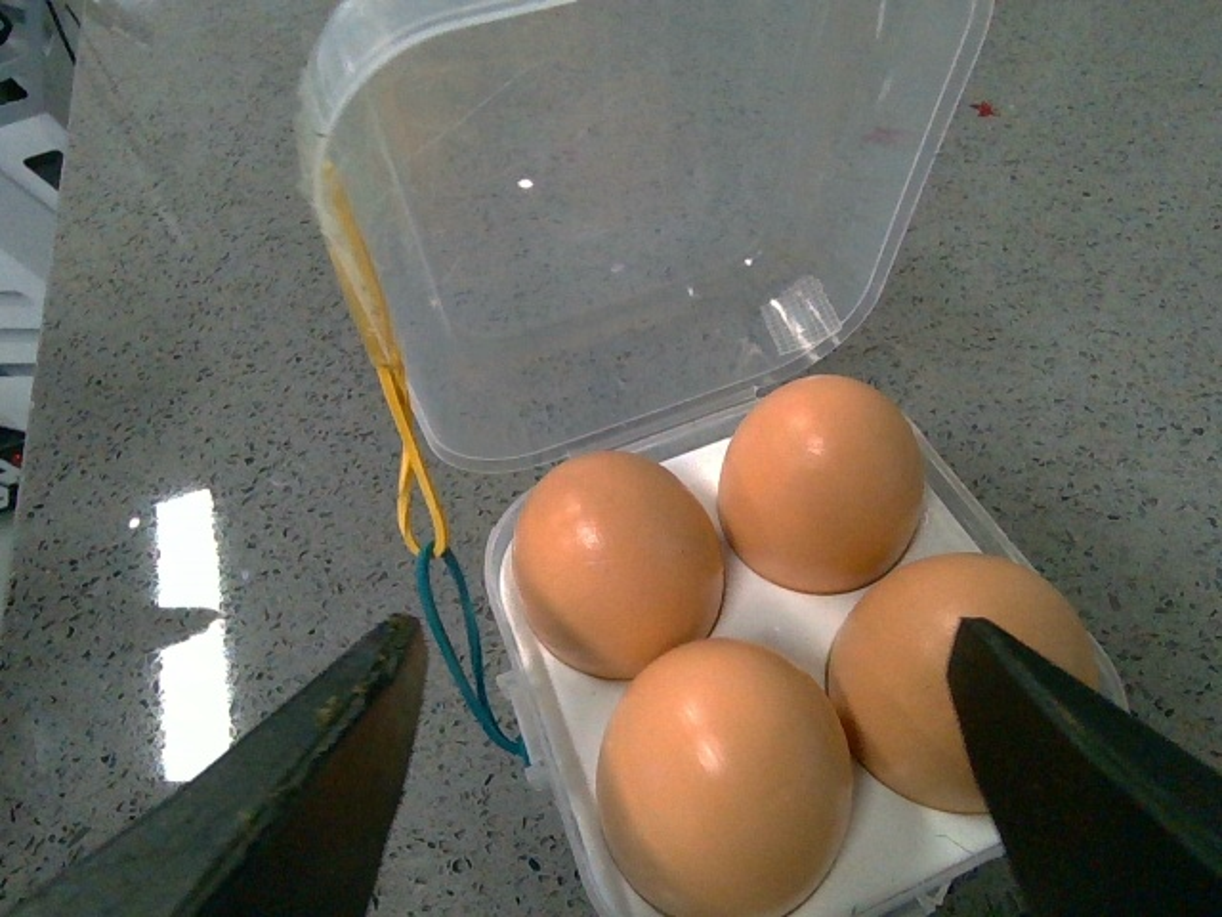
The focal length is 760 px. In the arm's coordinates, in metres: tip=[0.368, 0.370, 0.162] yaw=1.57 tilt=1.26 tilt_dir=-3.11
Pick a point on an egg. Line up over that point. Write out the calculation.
Egg: pixel (724, 774)
Spot straight below the gripper: (674, 702)
Error right in the image ≈ 0.007 m
Error up in the image ≈ -0.011 m
Image right, in the arm's axes = (cos(yaw), sin(yaw)) = (cos(1.57), sin(1.57)) = (0.001, 1.000)
Image up, in the arm's axes = (-sin(yaw), cos(yaw)) = (-1.000, 0.001)
Move = error right × image right + error up × image up = 0.007 × (0.001, 1.000) + (-0.011) × (-1.000, 0.001) = (0.011, 0.007) m
Goal = tip + move = (0.368, 0.370) + (0.011, 0.007) = (0.379, 0.377) m
Distance to move = √(0.011² + 0.007²) = 0.013 m
Already lined up (within 0.02 m)? 0.013 < 0.02, so yes
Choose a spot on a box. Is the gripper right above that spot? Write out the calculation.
Box: pixel (774, 610)
Spot straight below the gripper: (674, 702)
Error right in the image ≈ 0.021 m
Error up in the image ≈ 0.030 m
Image right, in the arm's axes = (cos(yaw), sin(yaw)) = (cos(1.57), sin(1.57)) = (0.001, 1.000)
Image up, in the arm's axes = (-sin(yaw), cos(yaw)) = (-1.000, 0.001)
Move = error right × image right + error up × image up = 0.021 × (0.001, 1.000) + 0.030 × (-1.000, 0.001) = (-0.030, 0.021) m
Goal = tip + move = (0.368, 0.370) + (-0.030, 0.021) = (0.338, 0.391) m
Distance to move = √((-0.030)² + 0.021²) = 0.037 m
Lined up (within 0.02 m)? 0.037 ≥ 0.02, so no
